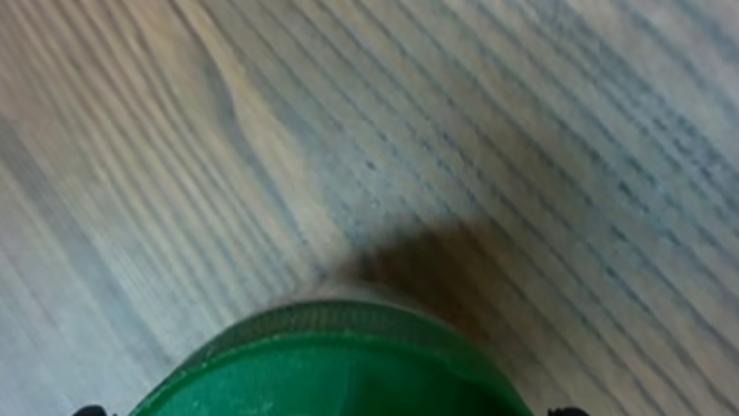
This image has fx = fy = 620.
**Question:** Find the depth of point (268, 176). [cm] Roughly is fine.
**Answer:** around 18 cm

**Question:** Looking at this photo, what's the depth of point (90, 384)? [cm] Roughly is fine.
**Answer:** around 19 cm

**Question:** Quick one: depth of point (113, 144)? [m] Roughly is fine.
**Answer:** around 0.19 m

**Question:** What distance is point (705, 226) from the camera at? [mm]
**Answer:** around 160 mm

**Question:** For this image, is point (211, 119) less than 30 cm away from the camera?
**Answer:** yes

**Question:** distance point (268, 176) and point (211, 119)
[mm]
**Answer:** around 24 mm

